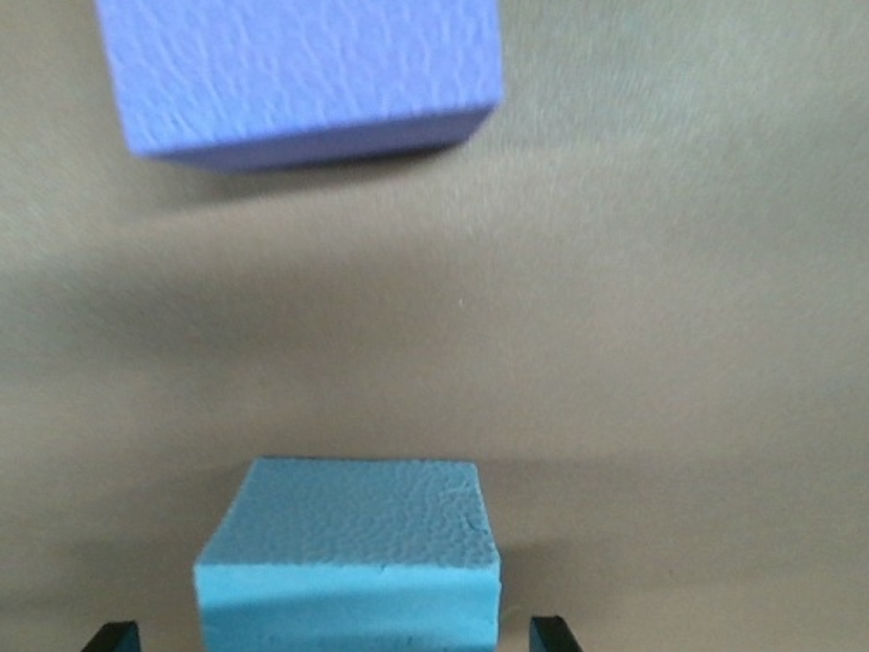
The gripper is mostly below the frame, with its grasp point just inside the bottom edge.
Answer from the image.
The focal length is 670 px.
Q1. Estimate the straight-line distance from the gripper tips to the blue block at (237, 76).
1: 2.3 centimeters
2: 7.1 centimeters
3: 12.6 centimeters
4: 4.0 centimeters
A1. 3

